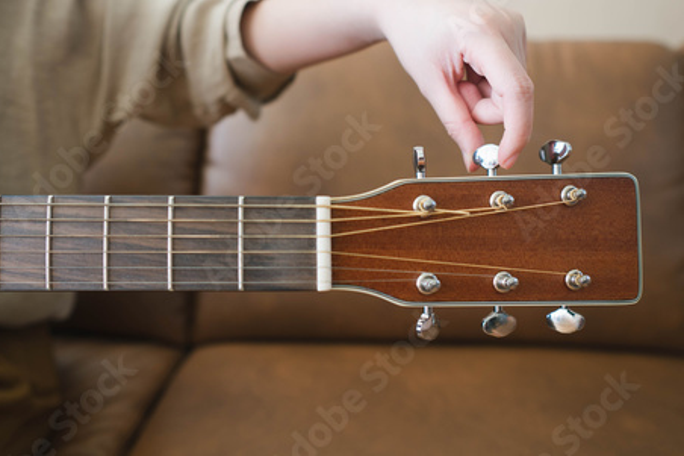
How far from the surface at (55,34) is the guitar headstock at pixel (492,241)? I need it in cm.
I'd say 29.7 cm.
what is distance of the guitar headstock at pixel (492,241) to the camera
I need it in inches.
I'd say 11.4 in.
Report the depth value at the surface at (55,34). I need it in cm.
39.2 cm.
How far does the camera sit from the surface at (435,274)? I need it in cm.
The camera is 29.1 cm from the surface at (435,274).
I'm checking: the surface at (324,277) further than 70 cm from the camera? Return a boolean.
False
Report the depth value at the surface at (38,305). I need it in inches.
I'd estimate 15.2 in.
